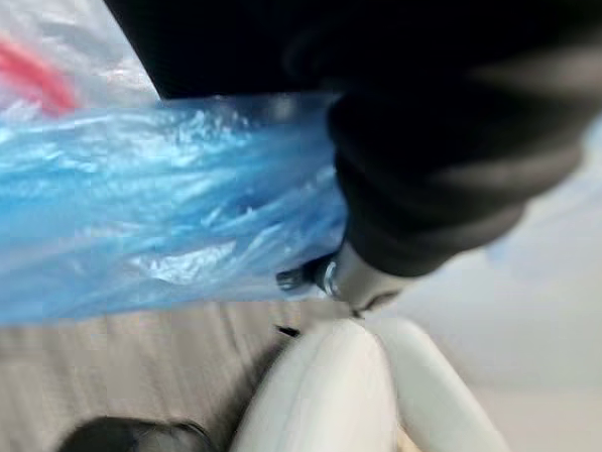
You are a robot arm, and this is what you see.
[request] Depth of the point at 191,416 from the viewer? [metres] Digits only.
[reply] 0.769
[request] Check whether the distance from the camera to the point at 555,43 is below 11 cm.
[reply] Yes
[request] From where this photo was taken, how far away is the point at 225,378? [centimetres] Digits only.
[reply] 87.1
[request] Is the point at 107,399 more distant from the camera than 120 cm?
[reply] No
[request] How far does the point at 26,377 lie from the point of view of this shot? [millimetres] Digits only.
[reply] 518
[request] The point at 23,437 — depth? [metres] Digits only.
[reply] 0.498
